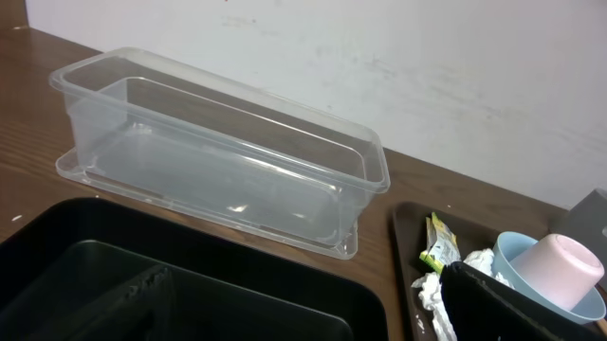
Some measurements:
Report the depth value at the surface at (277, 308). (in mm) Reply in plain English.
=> The depth of the surface at (277, 308) is 264 millimetres.
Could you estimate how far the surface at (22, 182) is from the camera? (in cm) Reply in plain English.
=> The estimated depth of the surface at (22, 182) from the camera is 29.0 centimetres.
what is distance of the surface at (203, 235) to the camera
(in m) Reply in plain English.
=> In camera coordinates, the surface at (203, 235) has a depth of 0.252 metres.
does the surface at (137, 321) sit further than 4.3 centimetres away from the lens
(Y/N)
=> Y.
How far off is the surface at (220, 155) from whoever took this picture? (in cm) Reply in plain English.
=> The camera is separated from the surface at (220, 155) by 28.2 centimetres.
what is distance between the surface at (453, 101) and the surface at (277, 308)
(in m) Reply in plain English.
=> In the real scene, the surface at (453, 101) and the surface at (277, 308) are separated by 0.503 metres, point to point.
